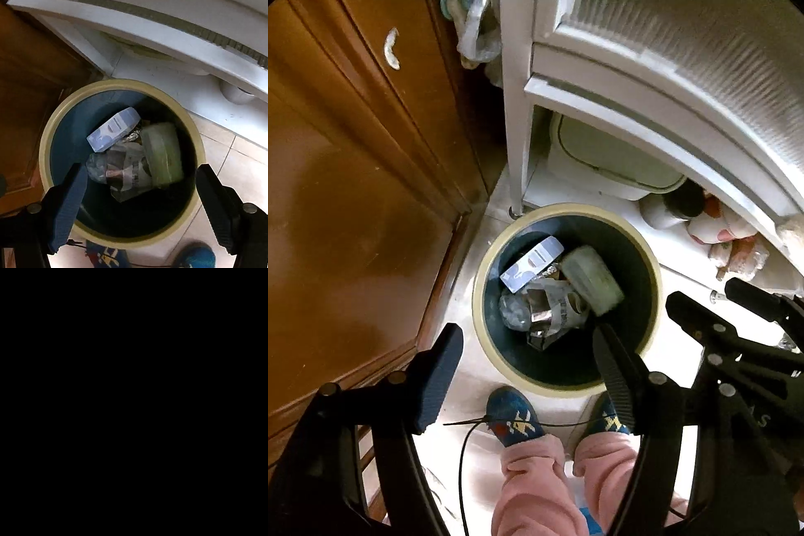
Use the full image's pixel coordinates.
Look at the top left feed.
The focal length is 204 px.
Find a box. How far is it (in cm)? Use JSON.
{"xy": [114, 129], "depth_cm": 36.9}
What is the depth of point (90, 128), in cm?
38.3
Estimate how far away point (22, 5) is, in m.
0.134
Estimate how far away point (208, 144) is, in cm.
45.4
